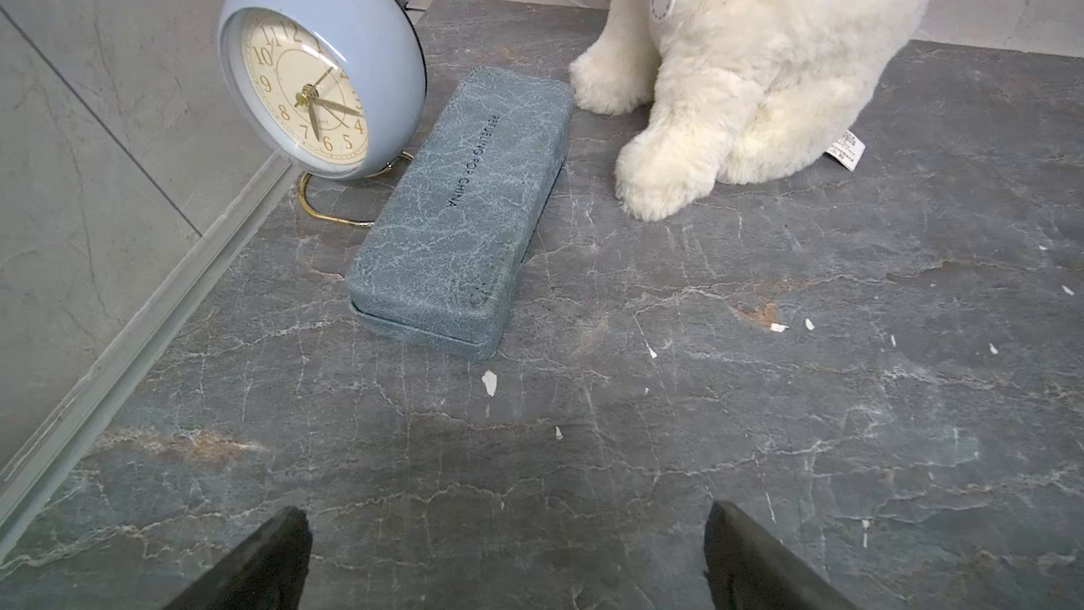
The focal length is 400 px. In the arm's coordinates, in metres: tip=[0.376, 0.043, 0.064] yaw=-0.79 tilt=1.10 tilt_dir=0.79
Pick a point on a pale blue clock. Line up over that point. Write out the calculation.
Pale blue clock: pixel (315, 73)
Where the gripper would land: (509, 561)
Gap right in the picture ≈ -0.086 m
Gap up in the picture ≈ 0.174 m
Picture right, in the arm's axes = (cos(yaw), sin(yaw)) = (cos(-0.79), sin(-0.79)) = (0.704, -0.710)
Picture up, in the arm's axes = (-sin(yaw), cos(yaw)) = (0.710, 0.704)
Move = gap right × picture right + gap up × picture up = -0.086 × (0.704, -0.710) + 0.174 × (0.710, 0.704) = (0.063, 0.184) m
New position = tip + move = (0.376, 0.043) + (0.063, 0.184) = (0.439, 0.227) m
Length of the move = √(0.063² + 0.184²) = 0.194 m
Lined up before moving (within 0.02 m)? 0.194 ≥ 0.02, so no
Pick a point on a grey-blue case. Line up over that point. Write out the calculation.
Grey-blue case: pixel (459, 209)
Where the gripper would land: (509, 561)
Gap right in the picture ≈ -0.020 m
Gap up in the picture ≈ 0.123 m
Picture right, in the arm's axes = (cos(yaw), sin(yaw)) = (cos(-0.79), sin(-0.79)) = (0.704, -0.710)
Picture up, in the arm's axes = (-sin(yaw), cos(yaw)) = (0.710, 0.704)
Move = gap right × picture right + gap up × picture up = -0.020 × (0.704, -0.710) + 0.123 × (0.710, 0.704) = (0.073, 0.101) m
New position = tip + move = (0.376, 0.043) + (0.073, 0.101) = (0.449, 0.144) m
Length of the move = √(0.073² + 0.101²) = 0.125 m
Lined up before moving (within 0.02 m)? 0.125 ≥ 0.02, so no
